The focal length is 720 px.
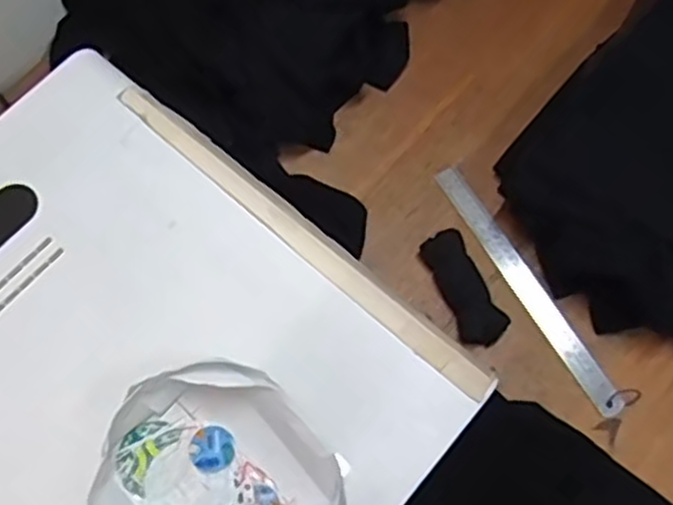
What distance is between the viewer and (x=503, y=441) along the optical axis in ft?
2.237

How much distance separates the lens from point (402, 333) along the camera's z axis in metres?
0.608

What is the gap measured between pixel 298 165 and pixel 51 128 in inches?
11.09

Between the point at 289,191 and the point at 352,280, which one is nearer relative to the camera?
the point at 352,280

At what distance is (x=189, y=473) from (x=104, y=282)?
0.181 meters

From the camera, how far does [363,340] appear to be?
0.601 meters

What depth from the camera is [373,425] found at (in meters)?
0.577

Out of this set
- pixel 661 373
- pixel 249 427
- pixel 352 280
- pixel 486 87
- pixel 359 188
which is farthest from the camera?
pixel 486 87

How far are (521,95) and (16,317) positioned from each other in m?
0.657

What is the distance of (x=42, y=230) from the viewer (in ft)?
2.095

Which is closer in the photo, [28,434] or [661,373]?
[28,434]

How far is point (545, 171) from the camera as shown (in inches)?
29.89

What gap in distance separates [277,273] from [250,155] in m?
0.240

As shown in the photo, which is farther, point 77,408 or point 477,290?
point 477,290

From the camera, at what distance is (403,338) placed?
60.6 centimetres

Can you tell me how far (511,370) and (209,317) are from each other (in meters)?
0.339

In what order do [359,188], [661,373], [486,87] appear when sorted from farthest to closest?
[486,87] > [359,188] > [661,373]

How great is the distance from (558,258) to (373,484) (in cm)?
36.2

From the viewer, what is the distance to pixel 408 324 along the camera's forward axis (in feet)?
2.014

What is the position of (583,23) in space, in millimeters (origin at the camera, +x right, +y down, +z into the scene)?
(329, -305, 977)

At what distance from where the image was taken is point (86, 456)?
0.569 meters

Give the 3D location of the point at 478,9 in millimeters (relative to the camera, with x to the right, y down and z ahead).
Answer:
(184, -314, 952)

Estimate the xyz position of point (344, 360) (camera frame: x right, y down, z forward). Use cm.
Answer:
(0.7, 9.0, 59.5)
